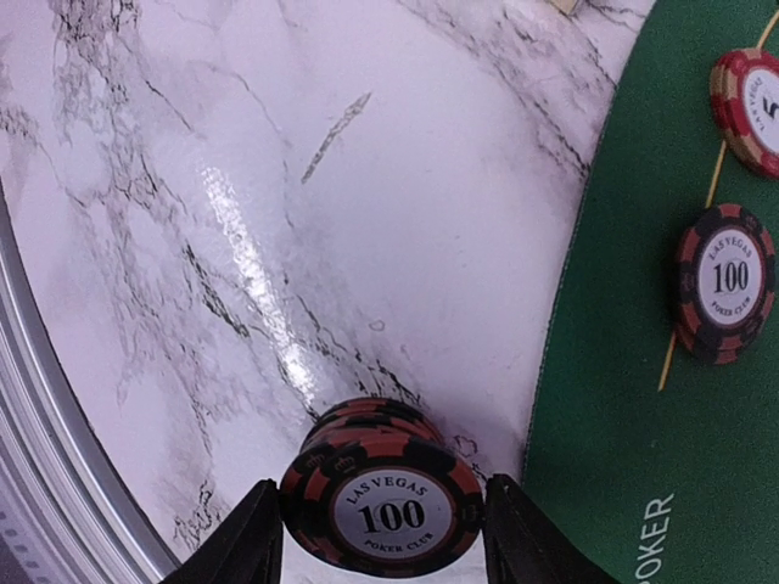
Would the chip located at <726, 252> be in the half of this photo touching the neighbouring image if the neighbour went on the left? No.
Is 'go right' good advice for getting the gripper to the chip located at <726, 252>, judging by the camera view? Yes.
